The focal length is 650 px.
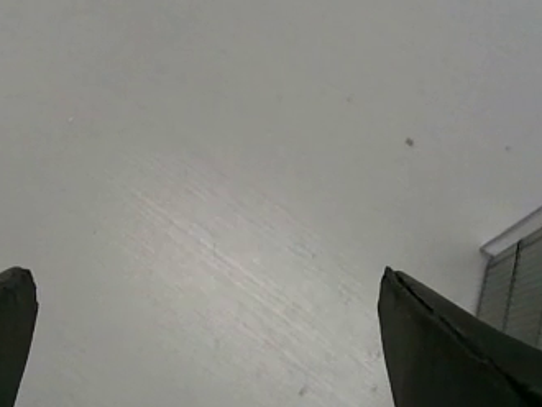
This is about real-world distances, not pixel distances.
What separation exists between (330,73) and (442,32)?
9.7 centimetres

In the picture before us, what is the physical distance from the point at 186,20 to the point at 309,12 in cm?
9.7

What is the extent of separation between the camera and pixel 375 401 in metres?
0.424

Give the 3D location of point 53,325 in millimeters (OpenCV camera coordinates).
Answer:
(-147, 83, 426)

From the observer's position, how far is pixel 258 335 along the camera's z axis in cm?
43.3

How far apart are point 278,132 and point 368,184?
77mm

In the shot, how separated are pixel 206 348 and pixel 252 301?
0.045 meters

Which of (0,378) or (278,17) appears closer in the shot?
(0,378)

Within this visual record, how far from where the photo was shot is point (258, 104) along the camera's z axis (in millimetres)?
486

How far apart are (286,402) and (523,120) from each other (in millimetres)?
273

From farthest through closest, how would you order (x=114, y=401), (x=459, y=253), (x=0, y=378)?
(x=459, y=253), (x=114, y=401), (x=0, y=378)

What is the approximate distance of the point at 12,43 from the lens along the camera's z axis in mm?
490

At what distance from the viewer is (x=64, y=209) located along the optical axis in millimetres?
452

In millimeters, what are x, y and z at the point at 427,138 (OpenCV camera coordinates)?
(116, -48, 485)

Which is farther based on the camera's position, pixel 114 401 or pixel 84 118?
pixel 84 118

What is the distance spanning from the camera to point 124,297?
43.5 cm

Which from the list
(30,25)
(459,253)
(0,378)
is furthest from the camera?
(30,25)

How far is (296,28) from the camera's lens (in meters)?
0.508

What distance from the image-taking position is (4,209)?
0.449m

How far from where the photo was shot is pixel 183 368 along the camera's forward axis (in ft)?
1.387

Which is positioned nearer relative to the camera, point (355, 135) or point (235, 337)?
point (235, 337)

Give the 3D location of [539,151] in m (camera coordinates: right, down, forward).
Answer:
(0.198, -0.038, 0.487)
